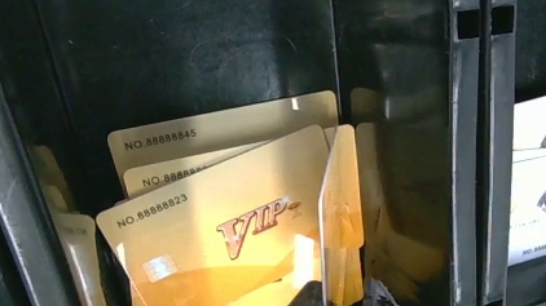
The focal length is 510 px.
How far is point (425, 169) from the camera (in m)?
0.156
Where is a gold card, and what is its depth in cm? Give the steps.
Pixel: (183, 137)
Opposite edges: (113, 157), (336, 99)
Apparent size = sqrt((336 - 113)^2 + (157 - 99)^2) = 230 px
Real size: about 8.5 cm
Depth = focal length * real size / apparent size = 510 * 8.5 / 230 = 18.8 cm
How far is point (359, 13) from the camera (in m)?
0.171
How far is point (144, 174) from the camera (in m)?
0.172
